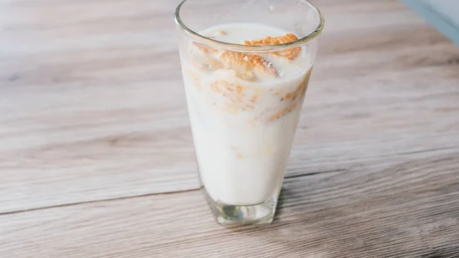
**How far off is the floating cereal chunk at <248, 62> from whoever took this picture, in mm?**
The camera is 423 millimetres from the floating cereal chunk at <248, 62>.

**How far off is the glass base from whoever took this picture, in mm?**
The camera is 484 millimetres from the glass base.

**How far off is the clear glass tumbler from whoever took this picture, in mm?**
The camera is 426 millimetres from the clear glass tumbler.

**How far off is the glass rim from whoever took this picture, in mm?**
The camera is 416 millimetres from the glass rim.

